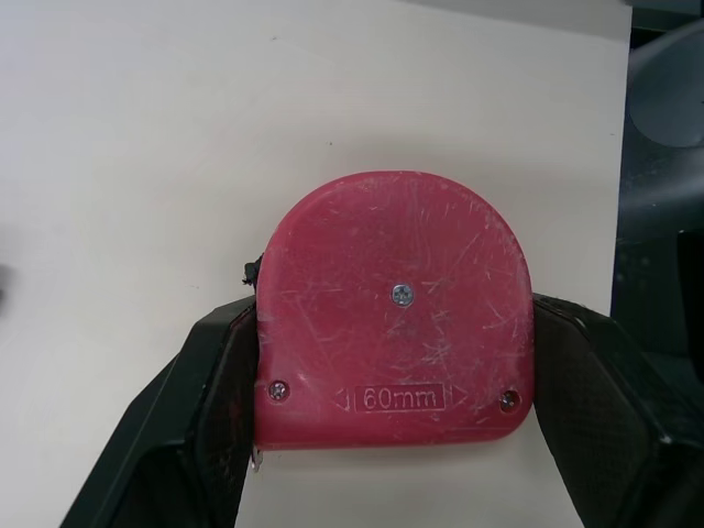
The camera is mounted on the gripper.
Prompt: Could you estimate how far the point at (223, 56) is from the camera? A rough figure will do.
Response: Close to 11 cm.

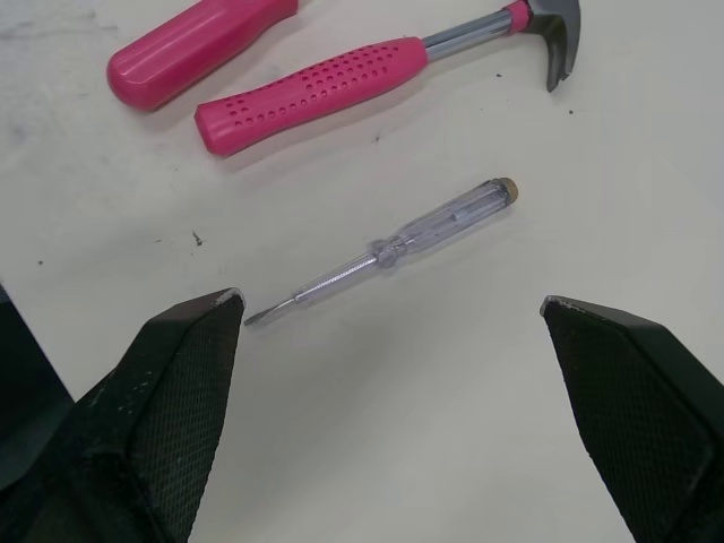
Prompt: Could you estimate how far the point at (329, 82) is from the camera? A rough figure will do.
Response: Close to 18 cm.

